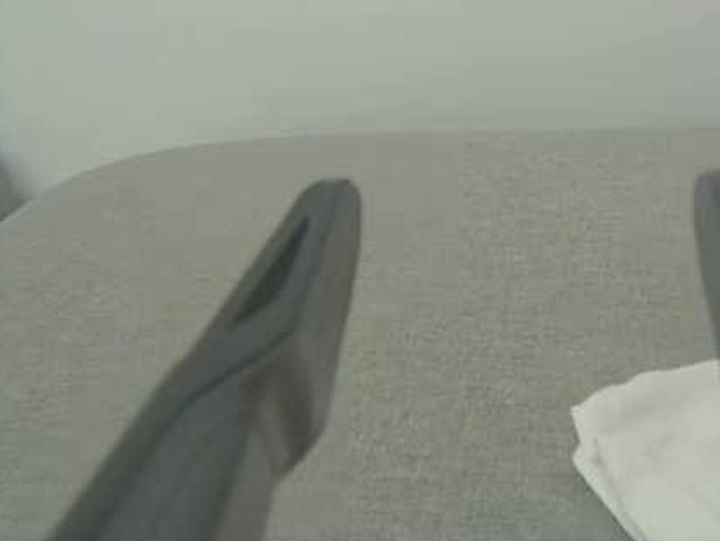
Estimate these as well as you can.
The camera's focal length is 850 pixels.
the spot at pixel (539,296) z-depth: 31.8 centimeters.
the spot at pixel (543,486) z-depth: 25.1 centimeters.
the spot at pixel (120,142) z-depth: 79.5 centimeters.
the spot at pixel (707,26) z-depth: 54.3 centimeters.
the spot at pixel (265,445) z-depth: 8.3 centimeters.
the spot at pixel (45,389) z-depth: 35.3 centimeters.
